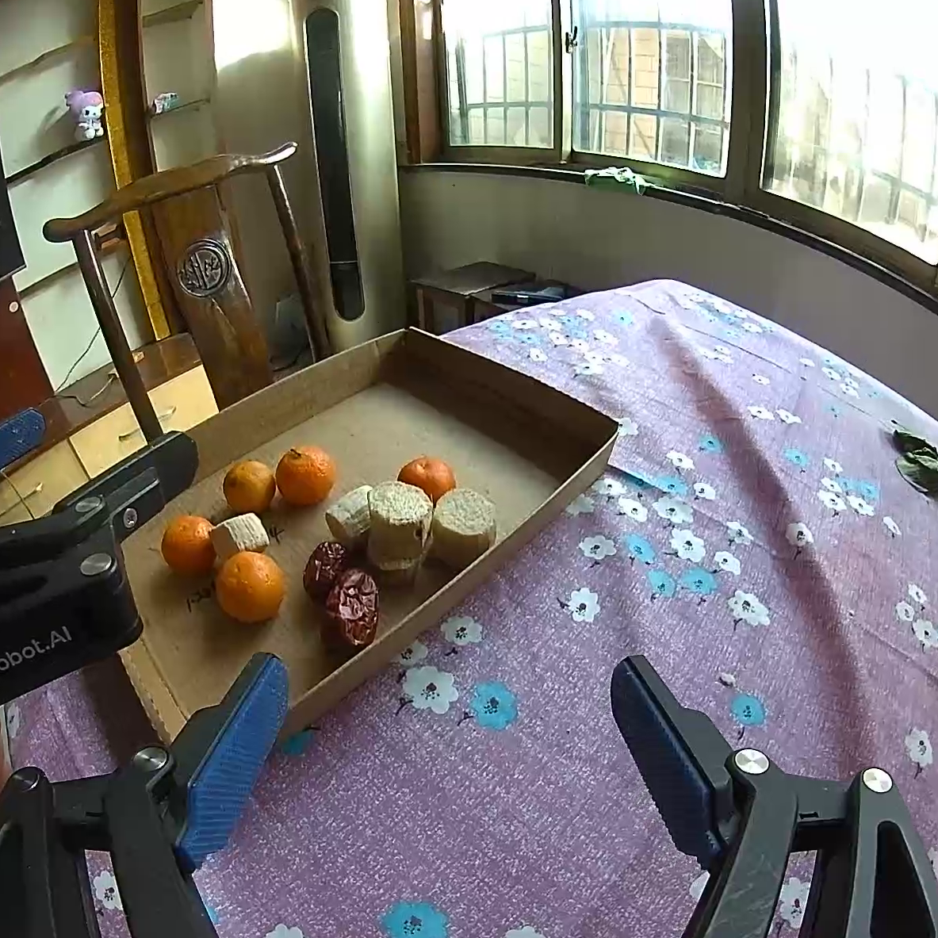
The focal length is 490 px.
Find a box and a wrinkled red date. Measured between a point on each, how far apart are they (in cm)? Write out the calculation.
Box: pixel (400, 396), depth ≈ 37.8 cm
Wrinkled red date: pixel (351, 604), depth ≈ 22.0 cm
Difference in the image plane ≈ 14.0 cm
Depth difference = 37.8 - 22.0 = 15.8 cm
Total distance = sqrt(difference in the image plane^2 + depth difference^2) = sqrt(14.0^2 + 15.8^2) = 21.1 cm
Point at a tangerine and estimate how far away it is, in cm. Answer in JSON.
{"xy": [250, 587], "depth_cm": 22.0}
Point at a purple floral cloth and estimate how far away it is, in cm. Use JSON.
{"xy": [461, 840], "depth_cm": 16.7}
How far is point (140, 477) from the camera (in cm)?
11.7
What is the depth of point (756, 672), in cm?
20.9
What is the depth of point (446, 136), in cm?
158.7
